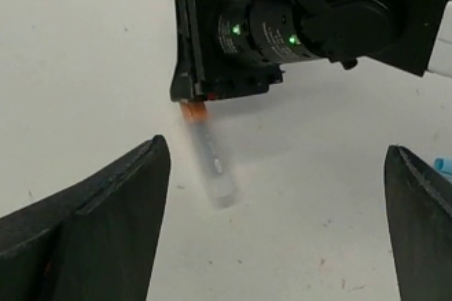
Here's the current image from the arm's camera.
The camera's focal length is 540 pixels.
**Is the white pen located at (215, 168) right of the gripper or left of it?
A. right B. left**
B.

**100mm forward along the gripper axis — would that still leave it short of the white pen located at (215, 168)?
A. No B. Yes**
B.

